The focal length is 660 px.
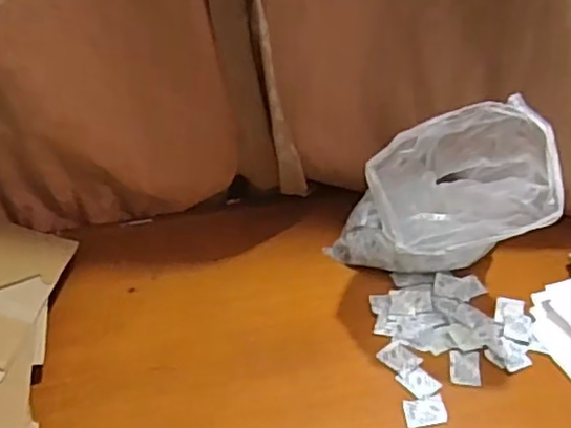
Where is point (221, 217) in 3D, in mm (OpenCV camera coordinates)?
(-84, 5, 875)

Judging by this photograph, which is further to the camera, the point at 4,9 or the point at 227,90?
the point at 227,90

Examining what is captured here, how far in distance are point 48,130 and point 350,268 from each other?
1.205ft

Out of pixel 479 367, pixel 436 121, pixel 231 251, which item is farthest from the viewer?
pixel 231 251

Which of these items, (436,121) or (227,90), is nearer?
(436,121)

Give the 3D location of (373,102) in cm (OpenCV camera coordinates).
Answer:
(10.2, -13.0, 76.7)

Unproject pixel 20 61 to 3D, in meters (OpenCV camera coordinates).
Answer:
(-0.255, -0.147, 0.637)

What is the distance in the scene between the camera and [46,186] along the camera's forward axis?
80.7 cm

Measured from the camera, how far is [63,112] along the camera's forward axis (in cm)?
69.1

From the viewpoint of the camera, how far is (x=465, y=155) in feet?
2.12

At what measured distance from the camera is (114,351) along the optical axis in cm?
70.1

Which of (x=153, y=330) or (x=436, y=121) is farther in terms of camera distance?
(x=153, y=330)

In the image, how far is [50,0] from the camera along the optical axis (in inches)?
24.34

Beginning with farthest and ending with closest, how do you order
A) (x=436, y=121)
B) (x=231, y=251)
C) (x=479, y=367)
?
(x=231, y=251), (x=479, y=367), (x=436, y=121)

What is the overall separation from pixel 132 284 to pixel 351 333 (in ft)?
0.86

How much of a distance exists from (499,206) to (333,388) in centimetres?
24.5

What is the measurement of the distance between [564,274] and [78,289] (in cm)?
55.3

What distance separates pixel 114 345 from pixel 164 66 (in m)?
0.30

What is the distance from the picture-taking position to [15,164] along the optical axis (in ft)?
2.52

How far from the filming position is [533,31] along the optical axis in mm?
623

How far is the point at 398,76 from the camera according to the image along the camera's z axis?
73.6 cm

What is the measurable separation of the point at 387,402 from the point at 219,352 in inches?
7.18

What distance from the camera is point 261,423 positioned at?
0.64 metres
